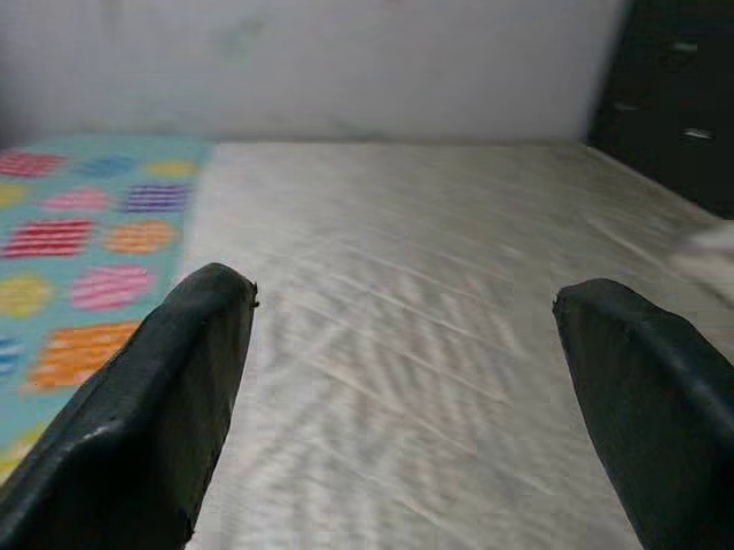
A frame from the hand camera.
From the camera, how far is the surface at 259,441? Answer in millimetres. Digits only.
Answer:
538
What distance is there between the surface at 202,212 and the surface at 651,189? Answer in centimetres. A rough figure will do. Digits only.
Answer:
116
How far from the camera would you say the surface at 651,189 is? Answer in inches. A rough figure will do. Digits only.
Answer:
50
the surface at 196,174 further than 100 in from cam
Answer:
Nope.
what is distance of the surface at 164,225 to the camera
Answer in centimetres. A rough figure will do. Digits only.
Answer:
92
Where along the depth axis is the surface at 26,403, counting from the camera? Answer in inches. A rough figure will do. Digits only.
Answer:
22
